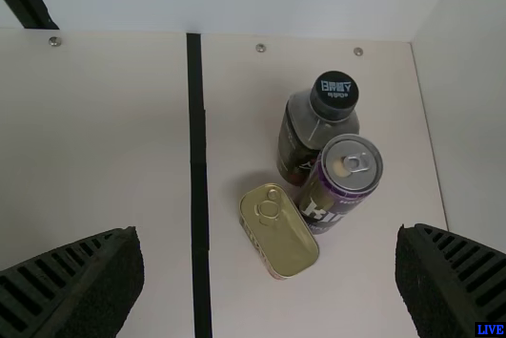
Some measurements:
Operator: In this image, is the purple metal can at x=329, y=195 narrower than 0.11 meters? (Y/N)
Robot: Y.
